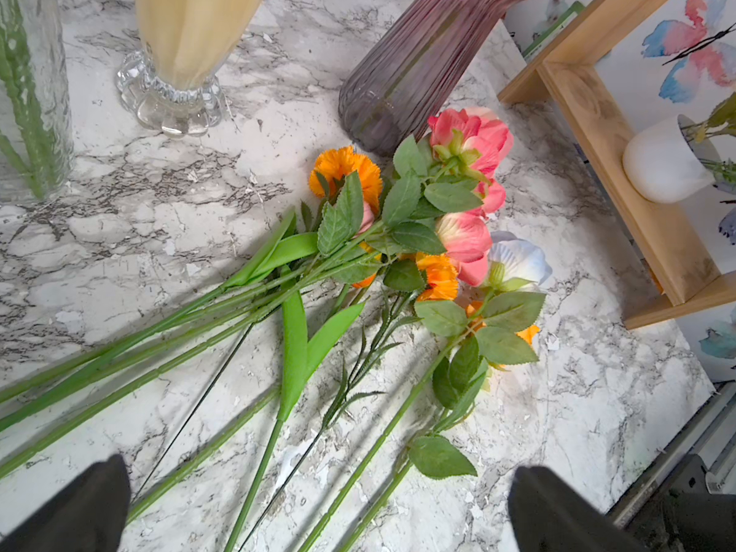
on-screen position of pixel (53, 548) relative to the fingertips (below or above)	Below.
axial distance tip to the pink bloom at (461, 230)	27.1 centimetres.
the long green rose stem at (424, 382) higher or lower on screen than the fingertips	Higher.
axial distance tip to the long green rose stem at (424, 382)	21.4 centimetres.
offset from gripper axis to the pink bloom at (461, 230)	12.8 centimetres right; 6.3 centimetres down.
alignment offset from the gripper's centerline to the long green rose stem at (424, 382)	9.5 centimetres right; 17.5 centimetres down.
